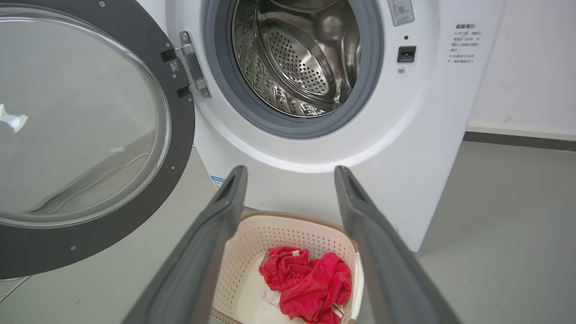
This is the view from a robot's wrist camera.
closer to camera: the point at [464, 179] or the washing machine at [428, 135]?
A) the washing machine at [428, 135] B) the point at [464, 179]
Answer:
A)
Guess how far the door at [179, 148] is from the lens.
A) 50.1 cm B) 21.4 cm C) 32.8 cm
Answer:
A)
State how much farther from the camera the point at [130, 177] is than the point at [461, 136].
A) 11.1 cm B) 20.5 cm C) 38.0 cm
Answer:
A)
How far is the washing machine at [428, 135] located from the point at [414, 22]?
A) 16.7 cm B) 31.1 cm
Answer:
A)
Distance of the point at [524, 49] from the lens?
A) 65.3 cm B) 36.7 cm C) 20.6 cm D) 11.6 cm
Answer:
A)
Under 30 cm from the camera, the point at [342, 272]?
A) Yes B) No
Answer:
B)
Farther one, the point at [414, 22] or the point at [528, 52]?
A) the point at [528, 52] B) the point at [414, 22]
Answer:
A)
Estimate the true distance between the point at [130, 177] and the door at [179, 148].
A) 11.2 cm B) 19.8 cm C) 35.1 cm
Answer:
A)
